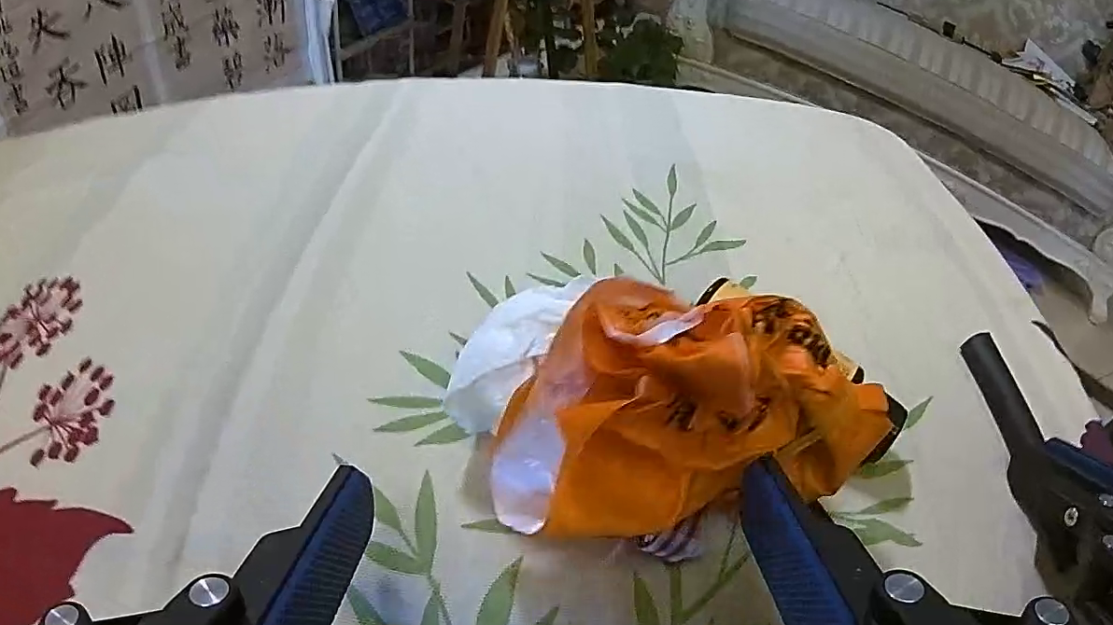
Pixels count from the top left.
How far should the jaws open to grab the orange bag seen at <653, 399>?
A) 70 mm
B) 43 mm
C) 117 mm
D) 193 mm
B
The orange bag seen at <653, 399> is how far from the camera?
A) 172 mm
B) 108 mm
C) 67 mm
B
